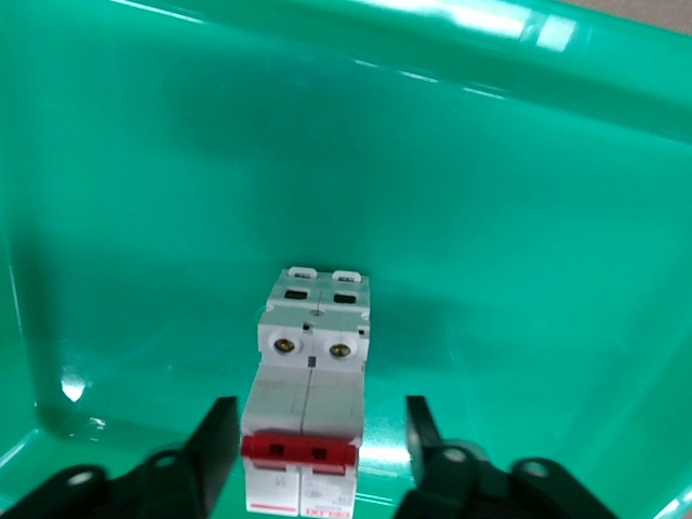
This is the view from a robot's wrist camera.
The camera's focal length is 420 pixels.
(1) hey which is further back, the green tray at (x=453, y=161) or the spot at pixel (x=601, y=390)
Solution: Checking the green tray at (x=453, y=161) against the spot at pixel (x=601, y=390), the farther from the camera turns out to be the spot at pixel (x=601, y=390).
